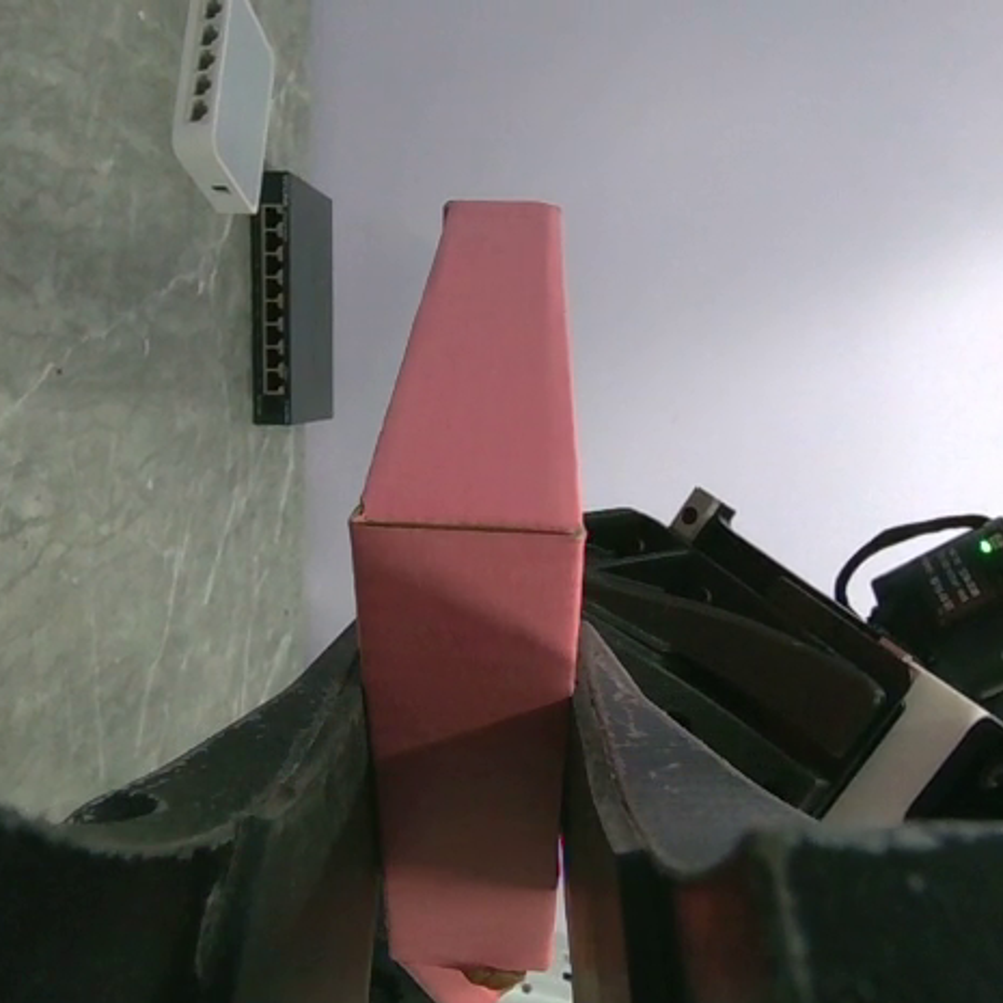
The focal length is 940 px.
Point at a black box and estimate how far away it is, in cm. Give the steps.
Position in the image: (290, 227)
Edges: (290, 173), (293, 423)
Size in the image = √((293 - 290)² + (423 - 173)²) = 250 px
Actual size ≈ 15.7 cm
Distance from the camera = focal length × actual size / size in the image = 940 × 15.7 / 250 = 59.0 cm
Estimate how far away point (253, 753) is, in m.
0.089
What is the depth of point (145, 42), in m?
0.439
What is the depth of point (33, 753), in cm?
37.4
